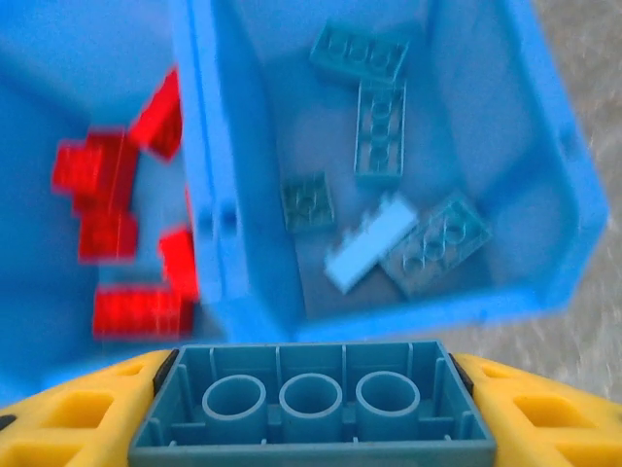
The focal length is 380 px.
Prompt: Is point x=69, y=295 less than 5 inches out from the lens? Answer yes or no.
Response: no

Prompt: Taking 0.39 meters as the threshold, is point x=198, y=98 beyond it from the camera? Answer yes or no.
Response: no

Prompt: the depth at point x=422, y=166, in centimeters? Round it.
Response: 26 centimeters

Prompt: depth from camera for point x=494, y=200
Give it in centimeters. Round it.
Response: 22 centimeters

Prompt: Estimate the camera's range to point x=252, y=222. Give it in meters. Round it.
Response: 0.17 meters

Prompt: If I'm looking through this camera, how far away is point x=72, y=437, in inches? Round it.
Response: 2 inches

